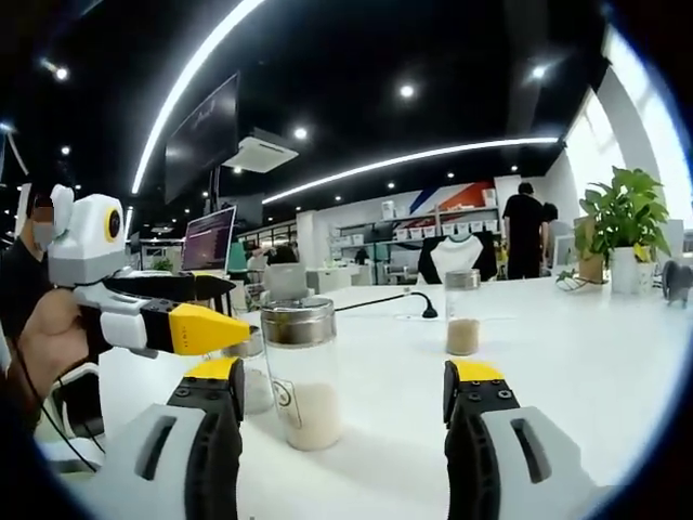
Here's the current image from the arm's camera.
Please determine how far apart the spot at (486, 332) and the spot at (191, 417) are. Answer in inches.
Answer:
17.4
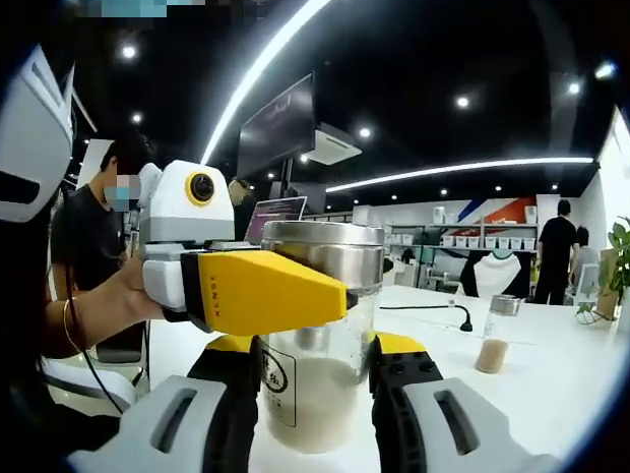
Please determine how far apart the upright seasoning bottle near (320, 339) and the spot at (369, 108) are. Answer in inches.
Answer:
125.3
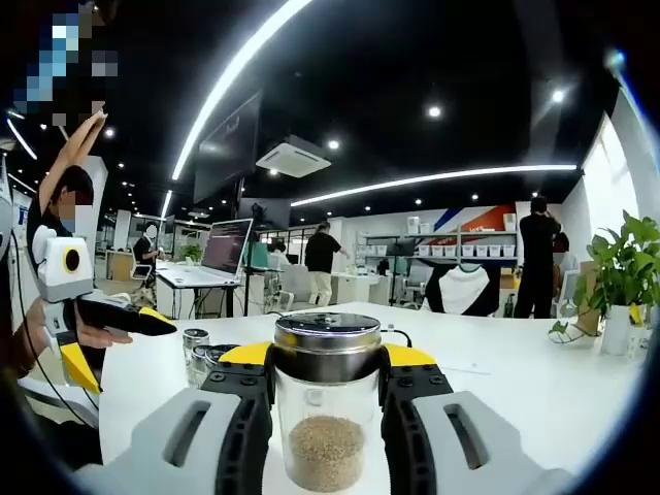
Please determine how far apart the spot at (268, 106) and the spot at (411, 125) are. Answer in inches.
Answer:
79.1
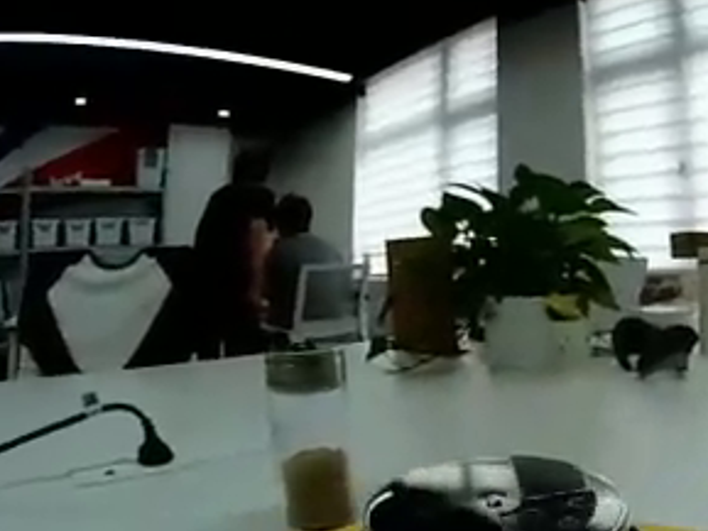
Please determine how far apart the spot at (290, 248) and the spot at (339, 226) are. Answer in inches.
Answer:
74.3
